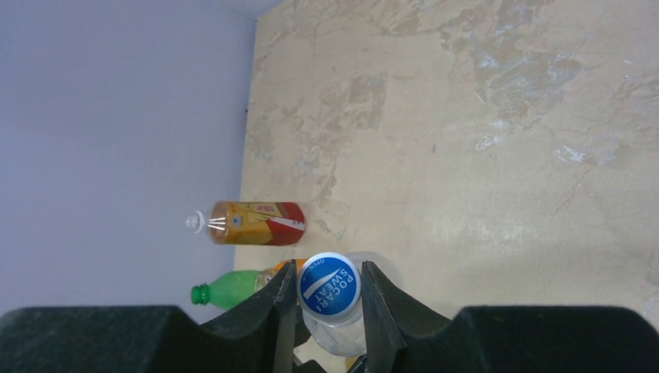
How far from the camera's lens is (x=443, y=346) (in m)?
0.044

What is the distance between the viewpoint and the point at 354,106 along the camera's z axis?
50.6cm

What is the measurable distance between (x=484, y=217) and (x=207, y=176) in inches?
22.58

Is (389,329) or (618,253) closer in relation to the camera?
(389,329)

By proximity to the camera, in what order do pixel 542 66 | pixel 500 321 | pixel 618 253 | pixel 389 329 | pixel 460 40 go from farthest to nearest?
pixel 460 40 → pixel 542 66 → pixel 618 253 → pixel 389 329 → pixel 500 321

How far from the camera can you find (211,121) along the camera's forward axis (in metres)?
0.728

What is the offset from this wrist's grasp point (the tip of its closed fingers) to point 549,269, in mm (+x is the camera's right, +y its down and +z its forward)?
(197, 36, 159)

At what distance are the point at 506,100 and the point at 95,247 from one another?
0.682 metres

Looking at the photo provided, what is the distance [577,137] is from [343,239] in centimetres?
31.1

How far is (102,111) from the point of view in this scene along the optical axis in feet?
1.957

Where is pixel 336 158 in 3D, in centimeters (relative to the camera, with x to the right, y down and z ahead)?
(0.2, -5.0, 52.6)

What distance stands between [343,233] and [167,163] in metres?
0.404

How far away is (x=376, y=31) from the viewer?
487 millimetres

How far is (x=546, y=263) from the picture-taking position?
30.7cm

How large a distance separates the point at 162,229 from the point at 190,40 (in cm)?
39.3

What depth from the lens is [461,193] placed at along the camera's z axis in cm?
37.3

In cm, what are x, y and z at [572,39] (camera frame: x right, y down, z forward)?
(21.8, -13.9, 30.6)

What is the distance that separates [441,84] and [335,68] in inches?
8.02

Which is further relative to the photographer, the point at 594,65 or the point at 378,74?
the point at 378,74

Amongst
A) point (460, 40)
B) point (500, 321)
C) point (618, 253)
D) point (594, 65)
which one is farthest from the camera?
point (460, 40)

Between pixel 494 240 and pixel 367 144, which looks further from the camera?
pixel 367 144

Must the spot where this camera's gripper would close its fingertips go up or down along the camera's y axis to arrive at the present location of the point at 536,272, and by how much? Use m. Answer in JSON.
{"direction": "down", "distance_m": 0.040}

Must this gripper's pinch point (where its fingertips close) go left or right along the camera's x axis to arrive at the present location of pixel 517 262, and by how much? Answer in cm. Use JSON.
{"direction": "right", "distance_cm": 17.9}

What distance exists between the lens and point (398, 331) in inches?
2.74

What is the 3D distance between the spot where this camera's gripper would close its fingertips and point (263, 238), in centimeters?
39.2

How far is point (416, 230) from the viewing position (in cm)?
41.2

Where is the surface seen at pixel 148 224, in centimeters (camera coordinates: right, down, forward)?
(-36.4, 6.7, 65.1)
